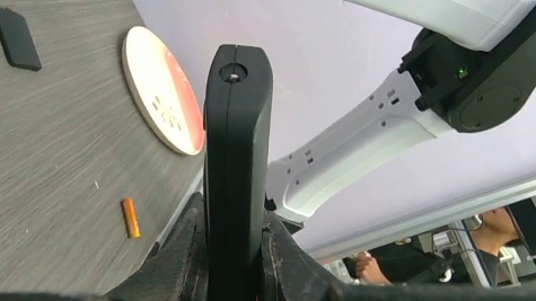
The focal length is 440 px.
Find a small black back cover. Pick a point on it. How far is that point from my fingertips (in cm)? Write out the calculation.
Where the fingertips would meet: at (232, 216), depth ~ 14.9 cm
Small black back cover: at (11, 27), depth ~ 40.2 cm
Forward = object depth - fingertip depth = 40.2 - 14.9 = 25.3 cm
Right of the fingertips ~ -20.8 cm
Down from the fingertips ~ -14.2 cm
Distance = sqrt(forward**2 + right**2 + down**2) = sqrt(25.3**2 + (-20.8)**2 + (-14.2)**2) = 35.7 cm
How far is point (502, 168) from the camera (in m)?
0.794
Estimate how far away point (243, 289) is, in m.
0.105
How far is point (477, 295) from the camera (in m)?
0.034
